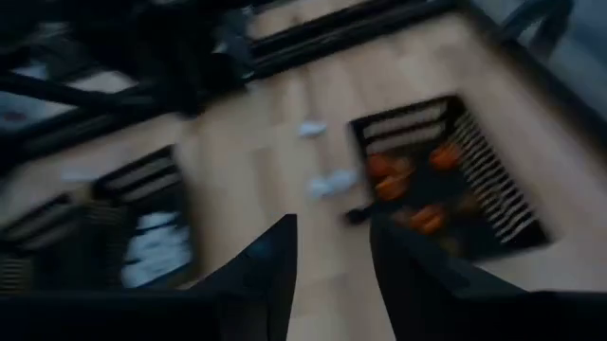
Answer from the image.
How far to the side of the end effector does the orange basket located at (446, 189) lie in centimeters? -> 12.8 cm to the right
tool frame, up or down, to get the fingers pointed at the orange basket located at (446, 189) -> down
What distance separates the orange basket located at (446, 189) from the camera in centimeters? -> around 29.9 cm
